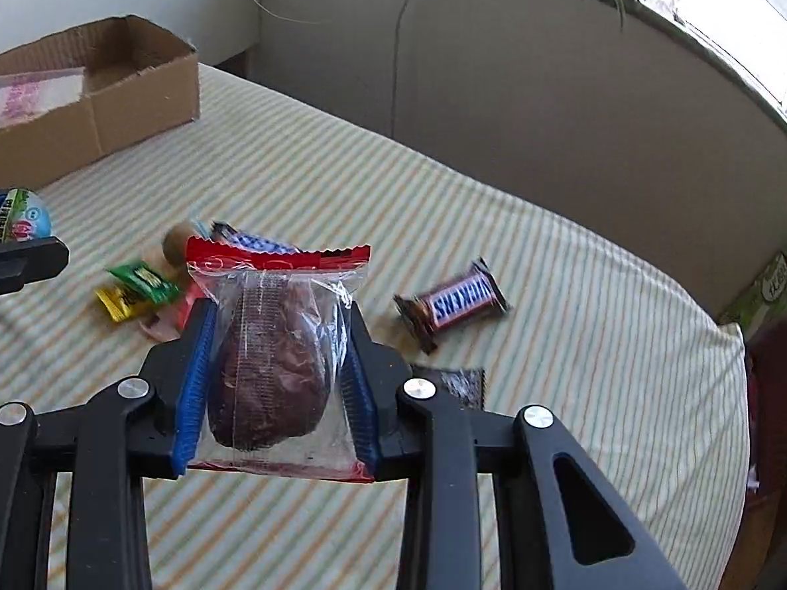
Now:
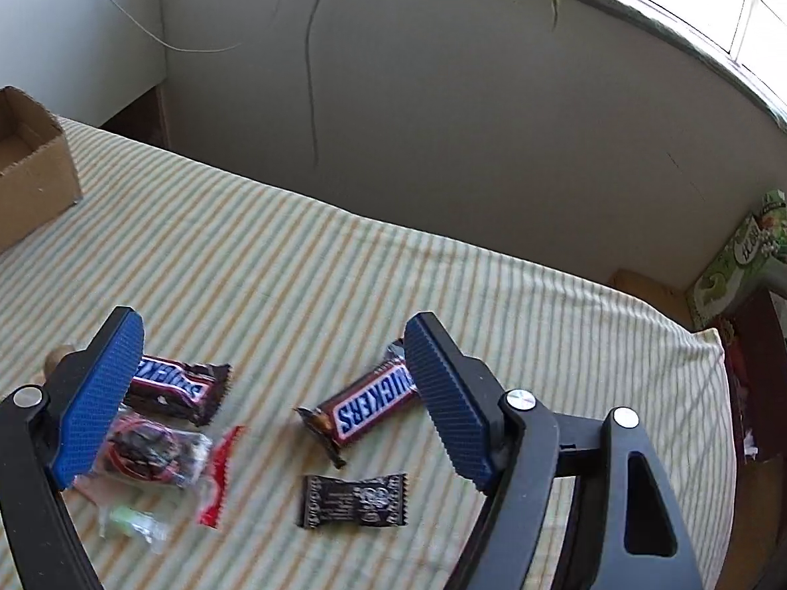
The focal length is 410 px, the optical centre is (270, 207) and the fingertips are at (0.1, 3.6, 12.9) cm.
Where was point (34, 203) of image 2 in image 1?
[158, 109]
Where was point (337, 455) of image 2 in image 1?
[430, 339]
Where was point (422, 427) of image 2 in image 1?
[497, 334]
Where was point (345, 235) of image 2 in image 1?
[436, 176]
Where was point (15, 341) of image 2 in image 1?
[129, 222]
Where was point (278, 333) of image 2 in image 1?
[381, 238]
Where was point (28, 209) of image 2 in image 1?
[151, 113]
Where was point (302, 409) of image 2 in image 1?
[401, 298]
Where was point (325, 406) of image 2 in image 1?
[422, 297]
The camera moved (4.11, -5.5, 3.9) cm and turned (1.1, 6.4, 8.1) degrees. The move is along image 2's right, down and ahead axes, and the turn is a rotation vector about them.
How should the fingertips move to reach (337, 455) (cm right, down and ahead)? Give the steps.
In image 1: (430, 339)
Lens distortion: too large to triangulate
Depth by eye ≈ 16.8 cm
Right of the camera ≈ 3.2 cm
Down from the camera ≈ 11.9 cm
From the fingertips = (right, down, depth) - fingertips = (3.2, 11.9, 16.8) - (0.1, 3.6, 12.9) = (3.1, 8.3, 3.9) cm
Is that point where the fingertips would close? no
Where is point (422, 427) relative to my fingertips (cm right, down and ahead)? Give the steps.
In image 1: (497, 334)
Lens distortion: too large to triangulate
Depth by eye ≈ 18.6 cm
Right of the camera ≈ 8.2 cm
Down from the camera ≈ 11.8 cm
From the fingertips = (right, down, depth) - fingertips = (8.2, 11.8, 18.6) - (0.1, 3.6, 12.9) = (8.1, 8.2, 5.7) cm
Is that point where the fingertips would close? no
